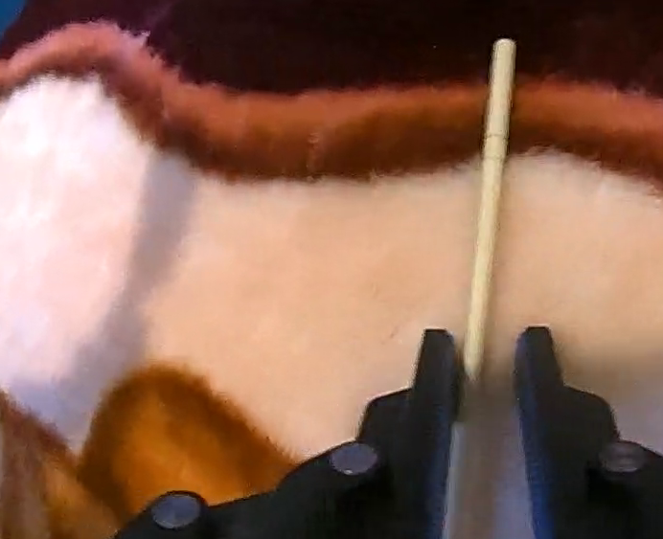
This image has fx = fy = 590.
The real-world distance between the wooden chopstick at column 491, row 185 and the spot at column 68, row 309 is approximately 15.5 centimeters.
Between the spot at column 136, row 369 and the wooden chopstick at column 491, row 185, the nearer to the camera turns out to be the wooden chopstick at column 491, row 185.
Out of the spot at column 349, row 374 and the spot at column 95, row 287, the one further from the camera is the spot at column 95, row 287.
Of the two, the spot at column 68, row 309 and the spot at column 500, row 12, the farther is the spot at column 68, row 309.
